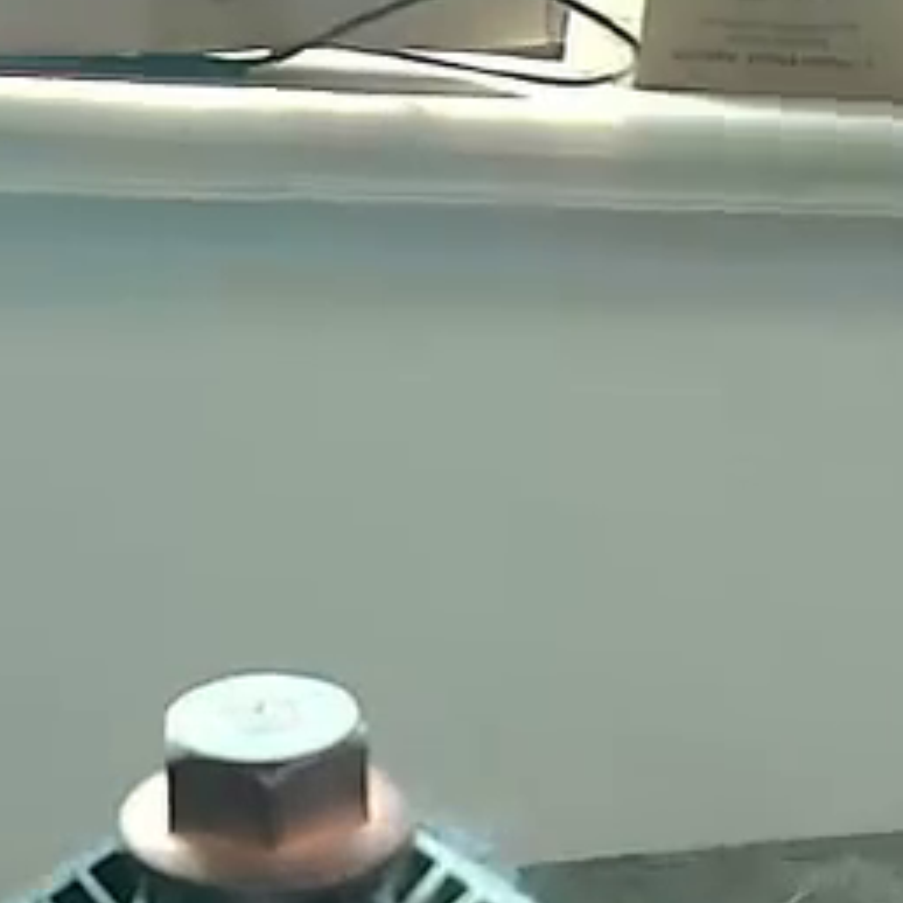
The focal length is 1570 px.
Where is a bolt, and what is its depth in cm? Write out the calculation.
Location: (264, 785)
Edge pixels: (166, 761), (369, 761)
Span in the image = 369 - 166 = 203 px
True span ≈ 1.4 cm
Distance from the camera = focal length * true span / span in the image = 1570 * 1.4 / 203 = 10.8 cm
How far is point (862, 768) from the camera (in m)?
0.602
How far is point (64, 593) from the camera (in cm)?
48.9
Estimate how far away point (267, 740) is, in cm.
11.0
